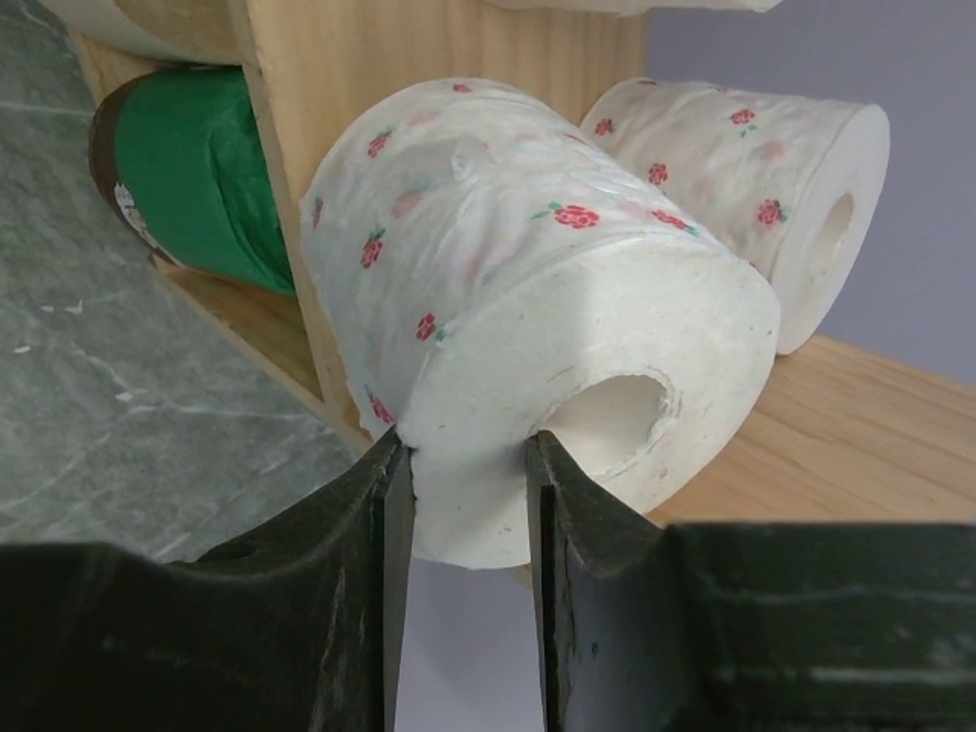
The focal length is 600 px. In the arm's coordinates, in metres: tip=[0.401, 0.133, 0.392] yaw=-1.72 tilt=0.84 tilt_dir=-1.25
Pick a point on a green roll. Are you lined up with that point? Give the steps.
Green roll: at (177, 159)
Going straight down, the gripper lands at: (487, 429)
Error right in the picture ~ 0.011 m (measured parallel to the ground, though from here the point appears left of the landing spot)
Error up in the picture ~ 0.030 m
Picture right, in the arm's axes = (cos(yaw), sin(yaw)) = (cos(-1.72), sin(-1.72)) = (-0.149, -0.989)
Picture up, in the arm's axes = (-sin(yaw), cos(yaw)) = (0.989, -0.149)
Move = error right * picture right + error up * picture up = 0.011 * (-0.149, -0.989) + 0.030 * (0.989, -0.149) = (0.028, -0.015) m
Target = tip + move = (0.401, 0.133) + (0.028, -0.015) = (0.429, 0.118) m
Distance to move = sqrt(0.028**2 + (-0.015)**2) = 0.032 m
Lined up (within 0.02 m)? 0.032 >= 0.02, so no
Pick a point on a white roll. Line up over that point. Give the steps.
White roll: at (513, 288)
Going straight down, the gripper lands at: (487, 429)
Error right in the picture ~ -0.006 m (measured parallel to the ground, though from here the point appears right of the landing spot)
Error up in the picture ~ 0.044 m
Picture right, in the arm's axes = (cos(yaw), sin(yaw)) = (cos(-1.72), sin(-1.72)) = (-0.149, -0.989)
Picture up, in the arm's axes = (-sin(yaw), cos(yaw)) = (0.989, -0.149)
Move = error right * picture right + error up * picture up = -0.006 * (-0.149, -0.989) + 0.044 * (0.989, -0.149) = (0.044, -0.001) m
Target = tip + move = (0.401, 0.133) + (0.044, -0.001) = (0.445, 0.132) m
Distance to move = sqrt(0.044**2 + (-0.001)**2) = 0.044 m
Lined up to begin with (within 0.02 m)? 0.044 >= 0.02, so no
